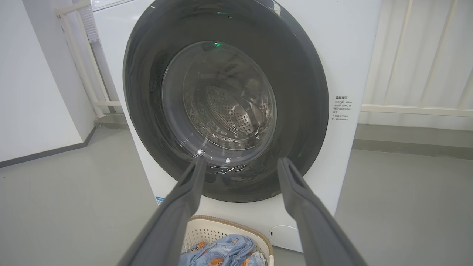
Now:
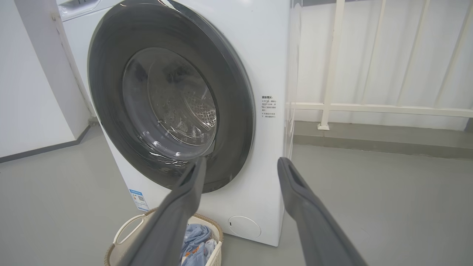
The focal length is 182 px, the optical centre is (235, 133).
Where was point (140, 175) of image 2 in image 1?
[171, 182]
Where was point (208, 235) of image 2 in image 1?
[253, 247]
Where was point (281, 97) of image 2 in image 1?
[358, 98]
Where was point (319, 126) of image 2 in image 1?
hidden
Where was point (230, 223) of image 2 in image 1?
[271, 233]
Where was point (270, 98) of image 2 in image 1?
[346, 99]
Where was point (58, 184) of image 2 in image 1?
[68, 191]
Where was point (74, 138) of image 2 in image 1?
[82, 140]
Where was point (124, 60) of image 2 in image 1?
[168, 56]
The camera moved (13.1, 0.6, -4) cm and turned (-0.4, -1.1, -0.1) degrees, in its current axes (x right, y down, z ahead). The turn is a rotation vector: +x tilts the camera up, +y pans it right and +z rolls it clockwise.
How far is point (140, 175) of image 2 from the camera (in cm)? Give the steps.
Match in image 1: (171, 182)
Lens distortion: small
Without the rotation = (171, 182) rotated by (0.4, 1.1, 0.1) degrees = (175, 180)
Disparity in x = 175 − 140 = 35 px
Pixels from centre = 175 − 235 = -60 px
Depth = (focal length × move right − pixels from centre × move ahead) / disparity = (182 × 13.1 − (-60) × (-4)) / 35 = (2384.2 − 240) / 35 = 2144.2 / 35 = 61.3 cm
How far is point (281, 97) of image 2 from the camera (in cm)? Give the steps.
Match in image 1: (358, 98)
Lens distortion: small
Without the rotation = (358, 98) rotated by (0.4, 1.1, 0.1) degrees = (363, 96)
Disparity in x = 363 − 281 = 82 px
Pixels from centre = 363 − 235 = 128 px
Depth = (focal length × move right − pixels from centre × move ahead) / disparity = (182 × 13.1 − 128 × (-4)) / 82 = (2384.2 − (-512)) / 82 = 2896.2 / 82 = 35.3 cm
